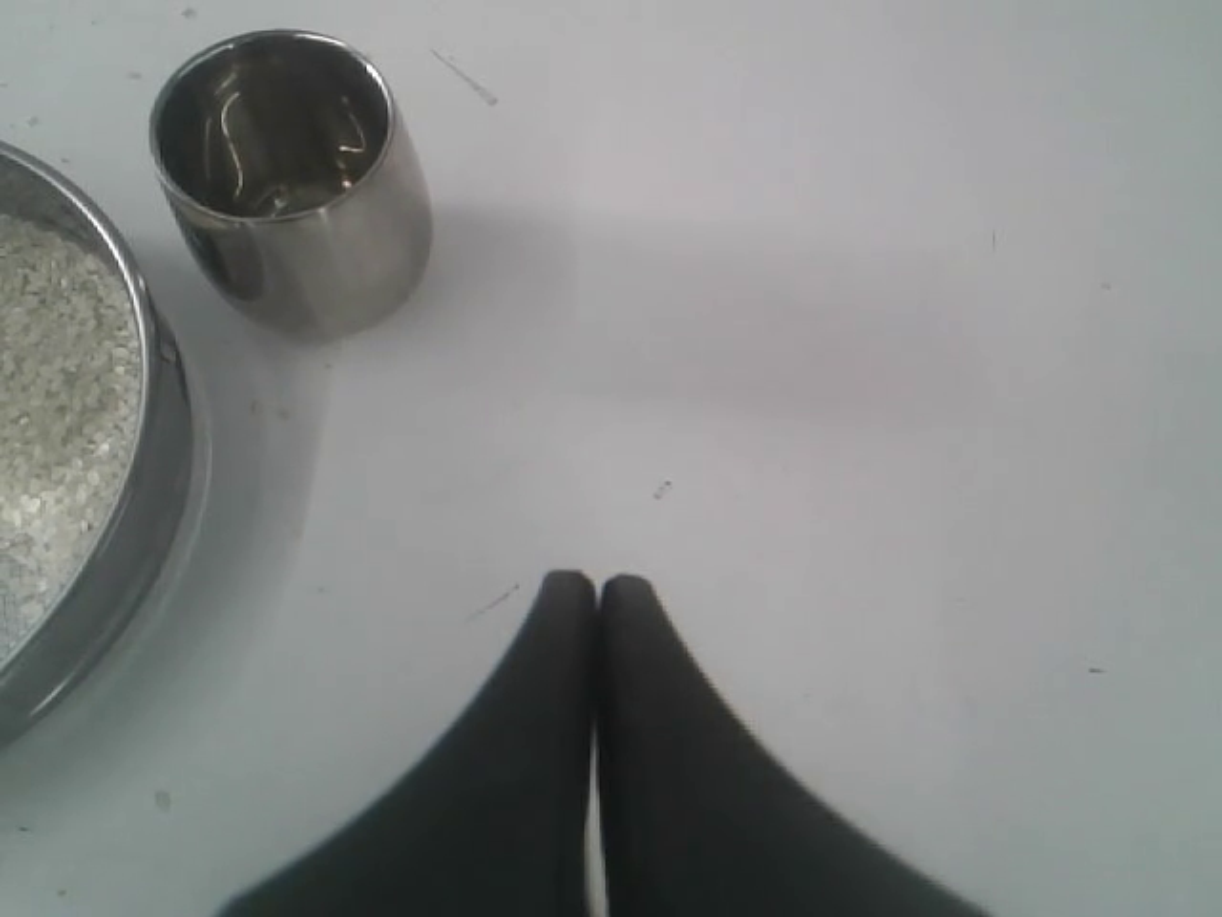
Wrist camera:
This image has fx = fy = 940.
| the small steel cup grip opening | 7.5 centimeters |
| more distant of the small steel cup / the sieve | the small steel cup |
